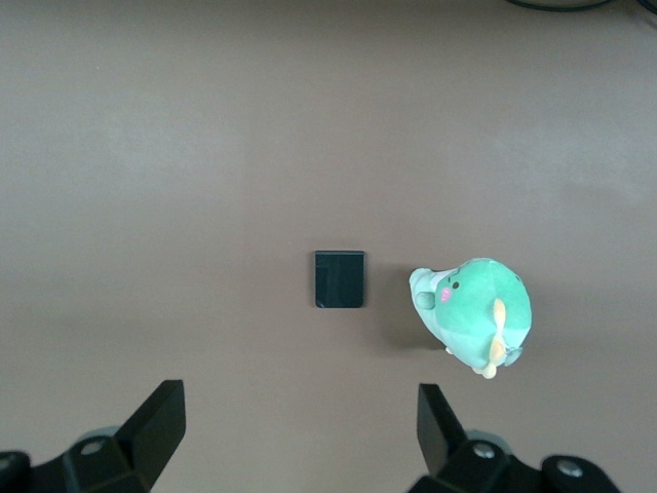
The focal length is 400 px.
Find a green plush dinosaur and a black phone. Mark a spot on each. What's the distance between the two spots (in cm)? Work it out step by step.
Green plush dinosaur: at (475, 311), depth ≈ 42.2 cm
Black phone: at (340, 277), depth ≈ 58.8 cm
Offset in the image plane ≈ 14.3 cm
Depth offset = 58.8 − 42.2 = 16.6 cm
Total distance = √(offset in the image plane² + depth offset²) = √(14.3² + 16.6²) = 21.9 cm
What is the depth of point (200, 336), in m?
0.608
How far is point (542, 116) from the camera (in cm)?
56.7
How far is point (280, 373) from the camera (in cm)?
61.3
